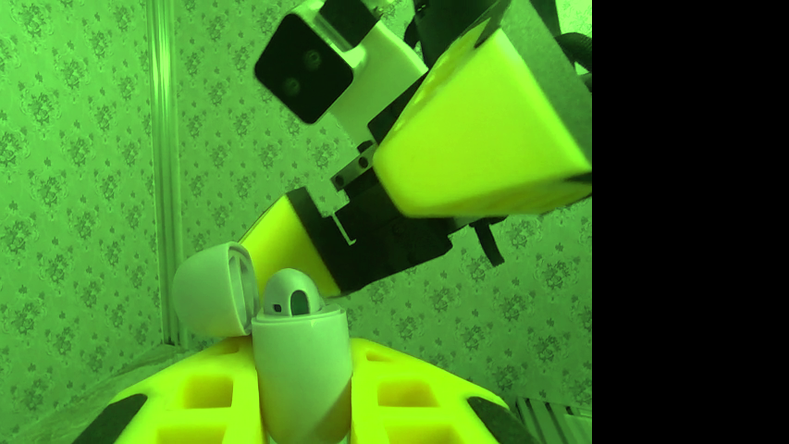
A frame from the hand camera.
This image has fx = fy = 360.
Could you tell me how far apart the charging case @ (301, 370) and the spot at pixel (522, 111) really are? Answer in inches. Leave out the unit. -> 2.6
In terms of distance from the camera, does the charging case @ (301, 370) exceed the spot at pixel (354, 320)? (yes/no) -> no
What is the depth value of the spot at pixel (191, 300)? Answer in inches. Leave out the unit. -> 3.0
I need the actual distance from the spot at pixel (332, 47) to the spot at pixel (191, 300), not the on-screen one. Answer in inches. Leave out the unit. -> 5.0
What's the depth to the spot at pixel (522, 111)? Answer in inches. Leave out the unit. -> 2.8
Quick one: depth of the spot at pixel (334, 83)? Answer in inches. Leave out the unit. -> 6.5
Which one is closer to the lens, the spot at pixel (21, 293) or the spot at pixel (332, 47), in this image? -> spot at pixel (332, 47)
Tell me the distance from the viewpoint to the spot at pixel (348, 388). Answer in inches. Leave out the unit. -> 2.7
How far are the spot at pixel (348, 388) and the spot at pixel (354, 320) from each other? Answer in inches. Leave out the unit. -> 27.0
